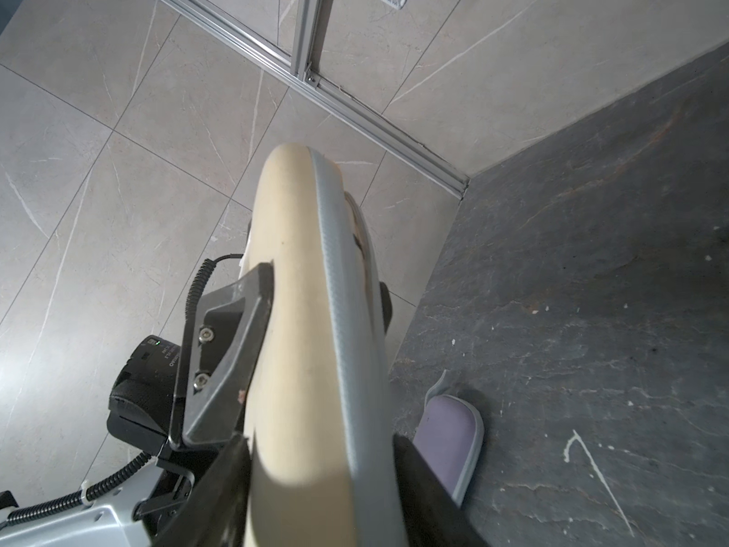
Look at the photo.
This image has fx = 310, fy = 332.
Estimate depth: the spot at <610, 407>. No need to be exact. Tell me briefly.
Around 27 centimetres.
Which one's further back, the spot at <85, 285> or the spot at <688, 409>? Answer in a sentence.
The spot at <85, 285> sits farther back.
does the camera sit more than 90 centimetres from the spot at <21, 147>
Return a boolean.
false
